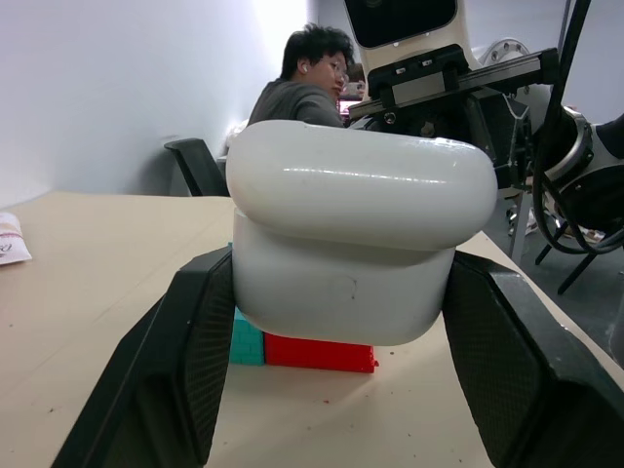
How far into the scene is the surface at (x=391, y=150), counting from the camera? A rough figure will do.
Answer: 8 cm
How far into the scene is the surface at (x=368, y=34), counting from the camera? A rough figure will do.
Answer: 15 cm
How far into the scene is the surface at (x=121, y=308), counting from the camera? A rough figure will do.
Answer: 36 cm
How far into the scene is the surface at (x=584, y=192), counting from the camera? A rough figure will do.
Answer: 27 cm
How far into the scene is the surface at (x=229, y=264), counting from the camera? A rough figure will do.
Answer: 9 cm
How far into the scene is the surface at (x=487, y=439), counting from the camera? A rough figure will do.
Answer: 7 cm
